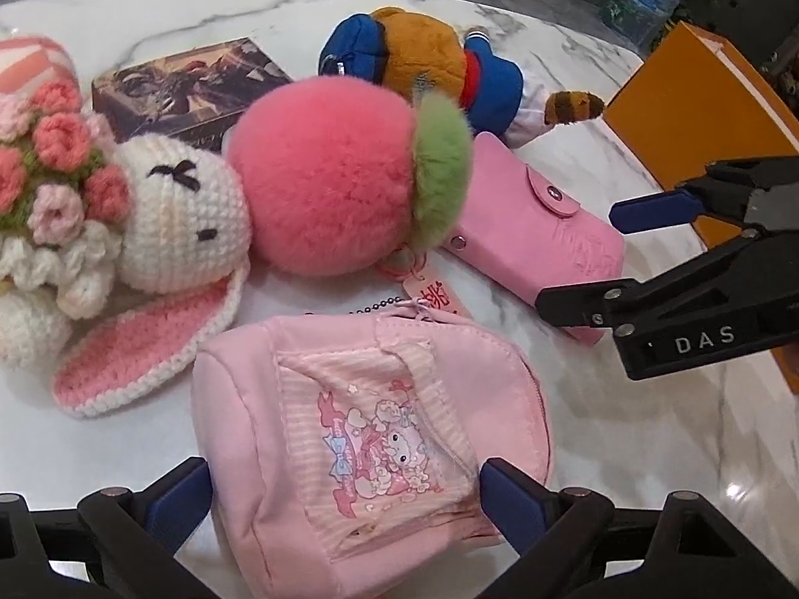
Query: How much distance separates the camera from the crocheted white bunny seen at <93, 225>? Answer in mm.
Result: Roughly 120mm from the viewpoint.
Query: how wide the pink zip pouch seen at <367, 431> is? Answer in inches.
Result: 3.1in wide.
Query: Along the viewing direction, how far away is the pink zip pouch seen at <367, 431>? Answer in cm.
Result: The depth is 14.0cm.
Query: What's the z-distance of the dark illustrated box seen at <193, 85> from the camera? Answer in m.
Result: Somewhere near 0.198m.
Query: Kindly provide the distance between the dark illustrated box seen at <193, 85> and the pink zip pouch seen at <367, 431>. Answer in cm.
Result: My estimate is 17.4cm.
